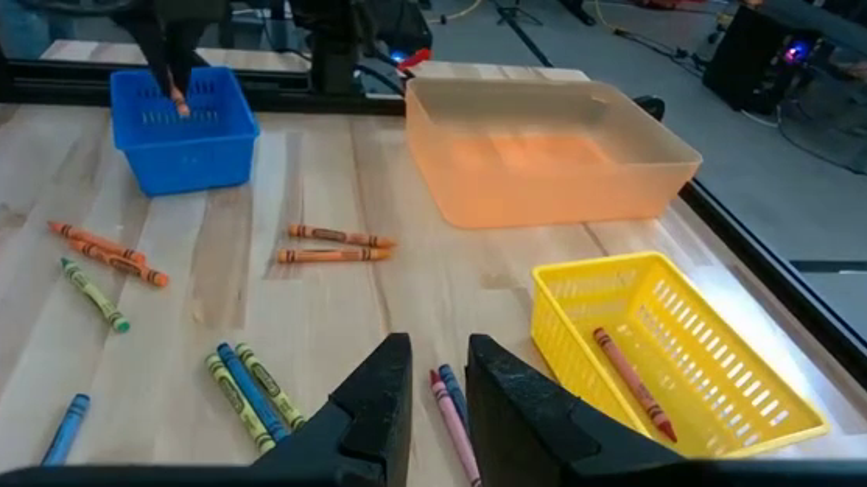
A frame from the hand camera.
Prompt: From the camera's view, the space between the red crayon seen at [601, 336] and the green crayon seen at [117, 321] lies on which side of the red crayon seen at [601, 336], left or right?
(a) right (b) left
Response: b

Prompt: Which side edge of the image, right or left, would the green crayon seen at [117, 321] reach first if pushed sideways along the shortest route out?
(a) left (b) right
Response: a

